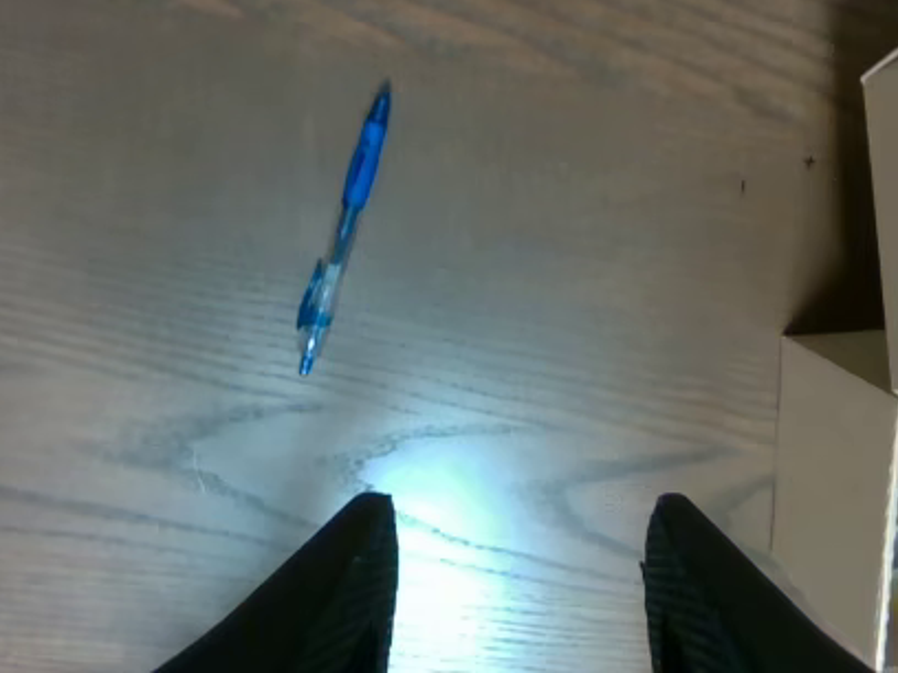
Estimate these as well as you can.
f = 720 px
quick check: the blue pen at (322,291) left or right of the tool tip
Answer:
left
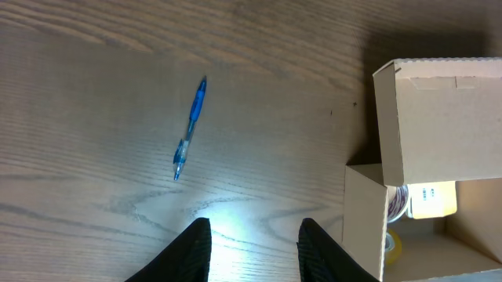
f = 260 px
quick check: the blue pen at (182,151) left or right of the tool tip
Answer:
left
